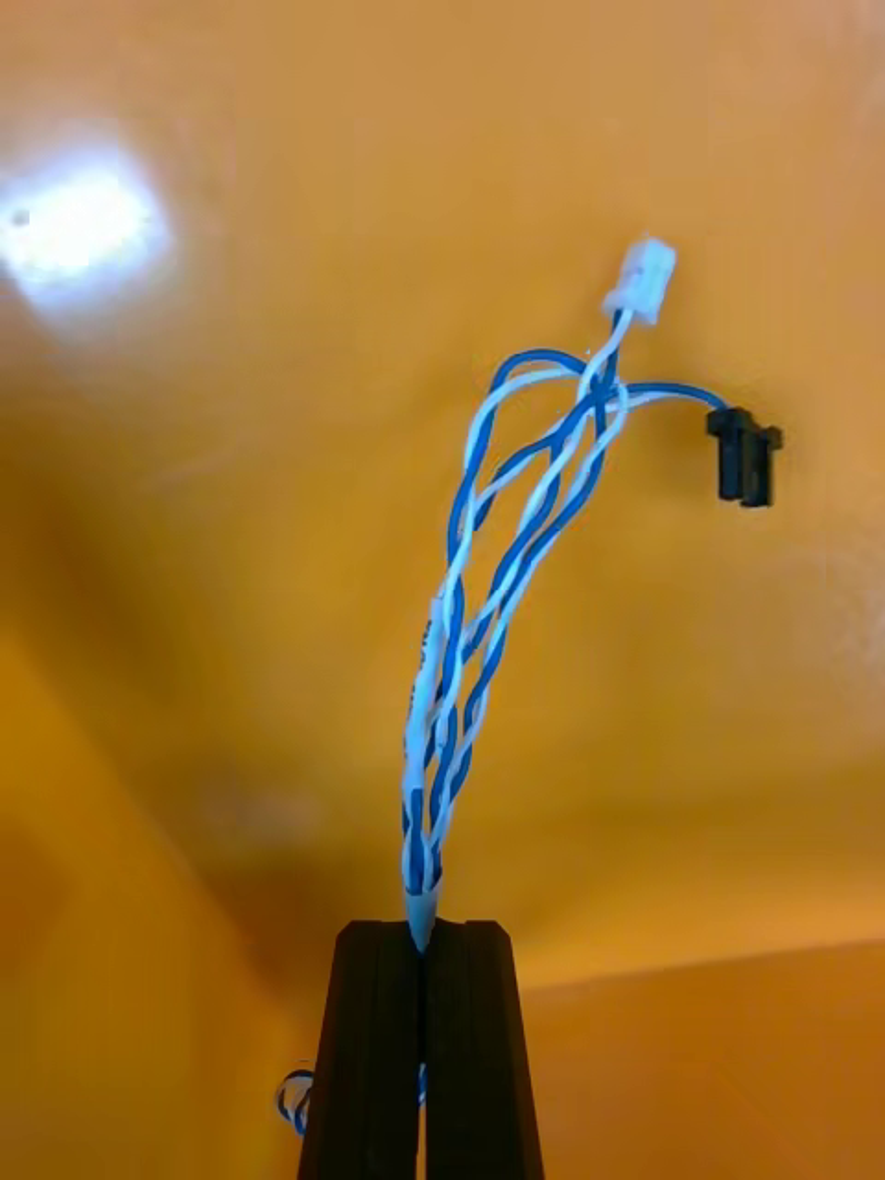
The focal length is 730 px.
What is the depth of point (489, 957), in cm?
9.5
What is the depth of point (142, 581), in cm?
12.0
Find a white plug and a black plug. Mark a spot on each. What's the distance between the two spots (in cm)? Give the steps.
White plug: pixel (642, 279), depth ~ 8.7 cm
Black plug: pixel (747, 454), depth ~ 9.4 cm
Difference across the image ~ 2.5 cm
Depth difference = 9.4 - 8.7 = 0.7 cm
Total distance = sqrt(difference across the image**2 + depth difference**2) = sqrt(2.5**2 + 0.7**2) = 2.6 cm
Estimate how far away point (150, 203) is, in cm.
9.2
